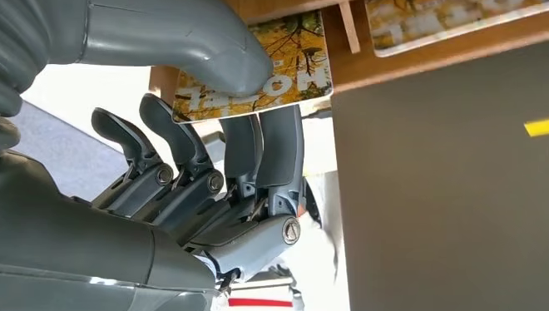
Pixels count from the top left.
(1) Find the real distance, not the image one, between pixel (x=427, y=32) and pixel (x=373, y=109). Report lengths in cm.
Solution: Approx. 21.9 cm
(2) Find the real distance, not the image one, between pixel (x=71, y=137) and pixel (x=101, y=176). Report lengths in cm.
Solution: Approx. 45.2 cm
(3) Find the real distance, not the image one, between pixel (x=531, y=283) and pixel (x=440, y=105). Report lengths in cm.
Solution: Approx. 15.1 cm
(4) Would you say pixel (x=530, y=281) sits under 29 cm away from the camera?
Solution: Yes
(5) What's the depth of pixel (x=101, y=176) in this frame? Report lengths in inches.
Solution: Approx. 97.1 in
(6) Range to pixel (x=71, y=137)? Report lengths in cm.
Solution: Approx. 209.3 cm
